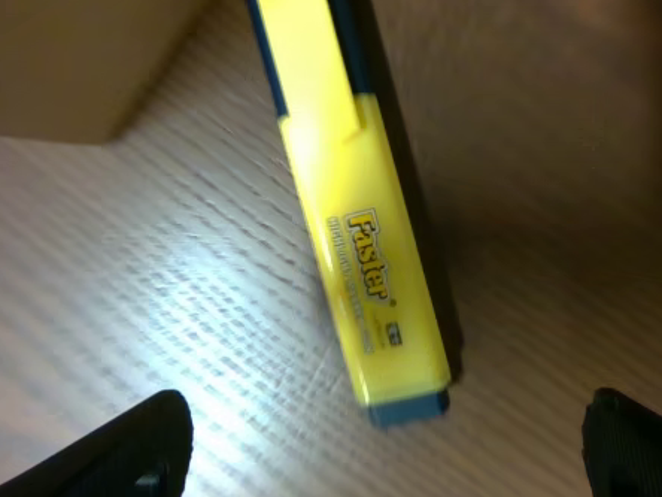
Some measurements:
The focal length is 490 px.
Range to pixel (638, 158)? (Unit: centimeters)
Approx. 12 centimetres
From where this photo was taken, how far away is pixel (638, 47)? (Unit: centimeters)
Approx. 11 centimetres
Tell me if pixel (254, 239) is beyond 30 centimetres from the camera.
Nope
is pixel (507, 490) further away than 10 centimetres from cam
Yep
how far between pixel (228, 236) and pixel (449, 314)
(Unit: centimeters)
Approx. 7 centimetres
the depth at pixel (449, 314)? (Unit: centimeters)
Approx. 13 centimetres
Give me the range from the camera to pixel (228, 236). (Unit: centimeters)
Approx. 14 centimetres
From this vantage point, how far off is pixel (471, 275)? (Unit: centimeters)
Approx. 13 centimetres
